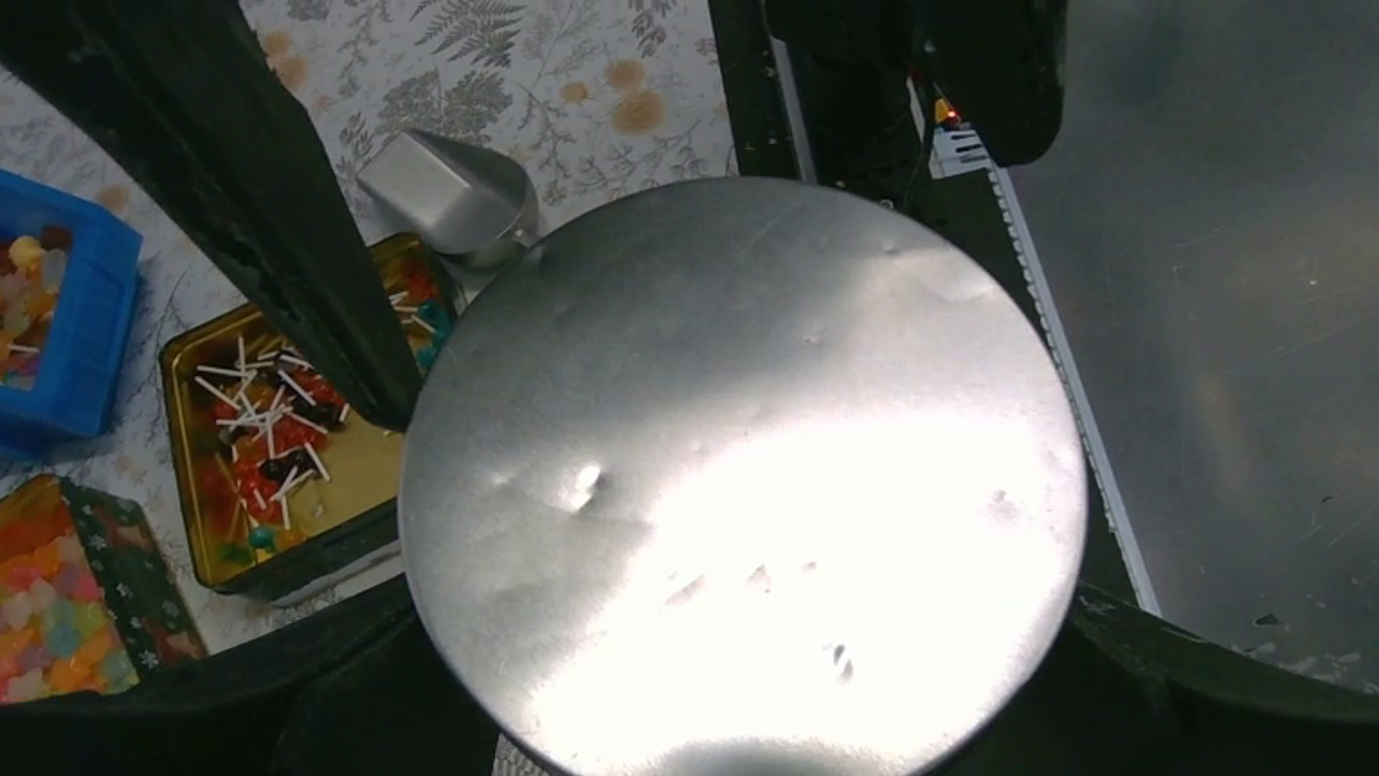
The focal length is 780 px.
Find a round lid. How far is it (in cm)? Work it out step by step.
Position in the image: (744, 503)
Endpoints: (495, 717), (993, 280)
Size in pixels = sqrt((993 - 495)**2 + (717 - 280)**2) = 663 px
Actual size ~ 7.9 cm
Distance = focal length * actual size / size in pixels = 780 * 7.9 / 663 = 9.3 cm
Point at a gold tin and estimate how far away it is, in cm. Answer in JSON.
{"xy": [341, 559], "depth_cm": 42.6}
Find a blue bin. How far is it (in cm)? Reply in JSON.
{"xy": [44, 415], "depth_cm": 45.0}
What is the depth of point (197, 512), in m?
0.426
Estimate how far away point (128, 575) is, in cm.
42.6
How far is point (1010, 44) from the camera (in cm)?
9.5
